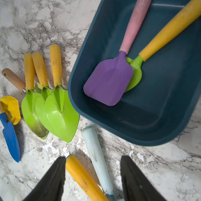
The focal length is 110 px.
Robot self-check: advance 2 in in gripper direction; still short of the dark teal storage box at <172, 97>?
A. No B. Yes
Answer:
B.
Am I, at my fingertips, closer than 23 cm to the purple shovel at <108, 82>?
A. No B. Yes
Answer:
B.
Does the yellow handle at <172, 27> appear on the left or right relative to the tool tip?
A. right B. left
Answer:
A.
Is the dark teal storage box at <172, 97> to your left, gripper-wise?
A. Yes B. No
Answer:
B.
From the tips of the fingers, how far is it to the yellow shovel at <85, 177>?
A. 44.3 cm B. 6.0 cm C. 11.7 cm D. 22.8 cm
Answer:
C.
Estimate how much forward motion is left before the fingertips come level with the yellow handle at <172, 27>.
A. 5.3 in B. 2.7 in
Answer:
A.
